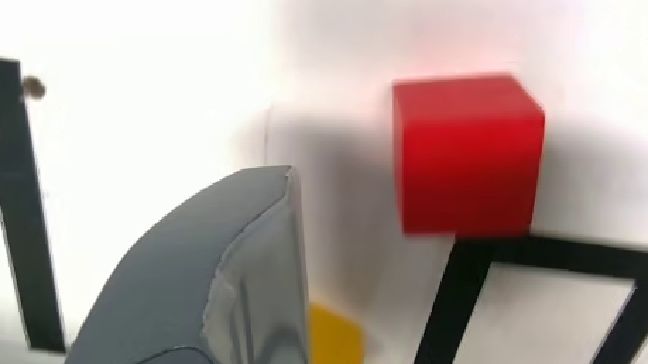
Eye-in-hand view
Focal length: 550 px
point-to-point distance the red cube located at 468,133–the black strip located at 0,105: 16.9 centimeters
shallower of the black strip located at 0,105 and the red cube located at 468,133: the red cube
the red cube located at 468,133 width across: 4.1 centimeters
